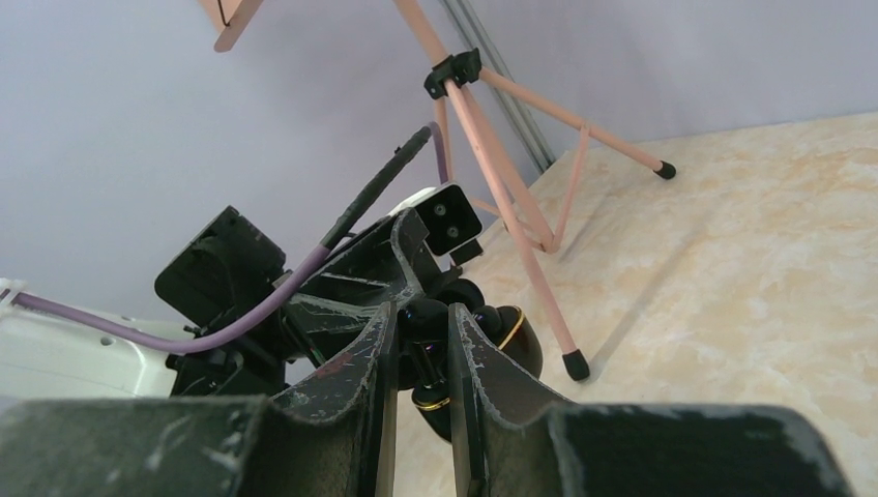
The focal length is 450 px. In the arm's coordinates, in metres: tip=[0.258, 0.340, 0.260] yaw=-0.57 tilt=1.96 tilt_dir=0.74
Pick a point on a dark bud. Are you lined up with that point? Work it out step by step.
Dark bud: pixel (421, 338)
Where the gripper would land if lowered straight down: (427, 313)
Offset right in the picture ≈ -0.005 m
Offset up in the picture ≈ -0.005 m
Picture right, in the arm's axes = (cos(yaw), sin(yaw)) = (cos(-0.57), sin(-0.57)) = (0.842, -0.540)
Picture up, in the arm's axes = (-sin(yaw), cos(yaw)) = (0.540, 0.842)
Move = offset right × picture right + offset up × picture up = -0.005 × (0.842, -0.540) + (-0.005) × (0.540, 0.842) = (-0.007, -0.002) m
Target = tip + move = (0.258, 0.340) + (-0.007, -0.002) = (0.251, 0.338) m
Distance to move = √((-0.007)² + (-0.002)²) = 0.007 m
Lined up (within 0.02 m)? 0.007 < 0.02, so yes
